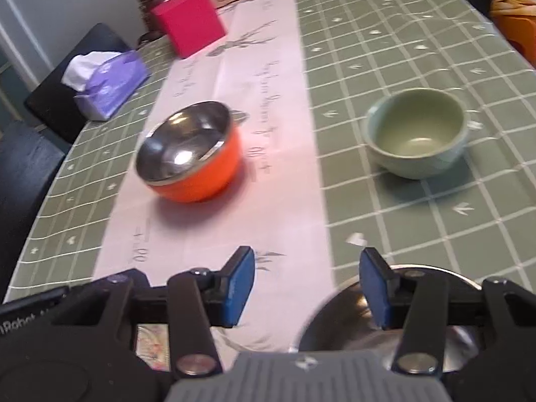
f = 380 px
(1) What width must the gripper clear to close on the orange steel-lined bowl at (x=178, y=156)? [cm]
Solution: Roughly 11.2 cm.
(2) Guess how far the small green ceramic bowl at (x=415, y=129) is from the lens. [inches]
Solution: Roughly 14.9 in.
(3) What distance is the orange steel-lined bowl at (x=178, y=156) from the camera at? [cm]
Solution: Roughly 43.8 cm.
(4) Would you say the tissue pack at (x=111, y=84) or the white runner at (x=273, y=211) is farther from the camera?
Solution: The tissue pack.
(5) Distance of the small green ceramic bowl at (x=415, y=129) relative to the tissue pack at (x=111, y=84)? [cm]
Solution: Roughly 62.6 cm.
